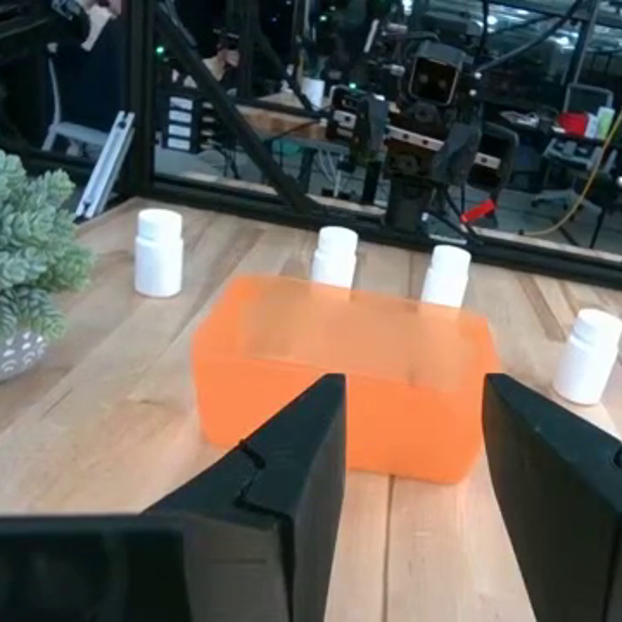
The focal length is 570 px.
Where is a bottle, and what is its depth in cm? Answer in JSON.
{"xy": [159, 242], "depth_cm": 48.6}
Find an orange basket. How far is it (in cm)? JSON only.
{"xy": [291, 329], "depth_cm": 41.8}
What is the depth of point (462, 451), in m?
0.330
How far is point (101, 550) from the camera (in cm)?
3.3
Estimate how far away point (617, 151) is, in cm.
346.8
